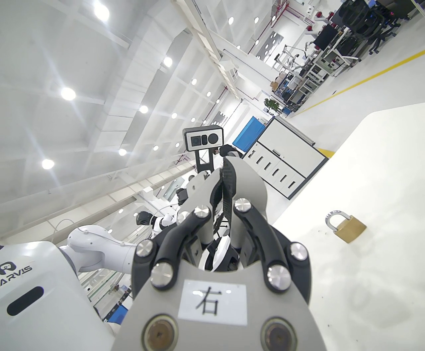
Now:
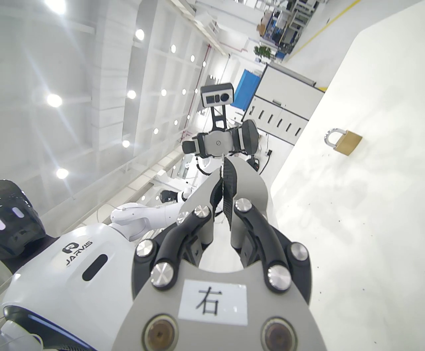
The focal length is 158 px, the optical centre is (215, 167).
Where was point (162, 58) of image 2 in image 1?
[181, 86]
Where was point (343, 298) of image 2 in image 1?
out of view
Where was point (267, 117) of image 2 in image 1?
[264, 163]
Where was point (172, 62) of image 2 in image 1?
[190, 92]
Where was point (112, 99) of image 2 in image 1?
[123, 109]
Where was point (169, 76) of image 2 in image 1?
[183, 104]
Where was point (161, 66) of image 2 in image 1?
[178, 93]
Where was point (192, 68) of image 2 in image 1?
[206, 102]
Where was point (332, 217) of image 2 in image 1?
[321, 317]
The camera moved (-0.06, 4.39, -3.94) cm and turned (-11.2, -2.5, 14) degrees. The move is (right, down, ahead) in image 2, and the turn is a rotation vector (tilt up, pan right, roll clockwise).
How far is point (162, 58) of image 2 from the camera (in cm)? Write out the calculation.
Same point in image 1: (181, 86)
Lens distortion: too large to triangulate
Estimated depth ≈ 409.4 cm
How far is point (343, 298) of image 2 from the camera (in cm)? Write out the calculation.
Same point in image 1: out of view, so can't triangulate
Estimated depth ≈ 20.3 cm
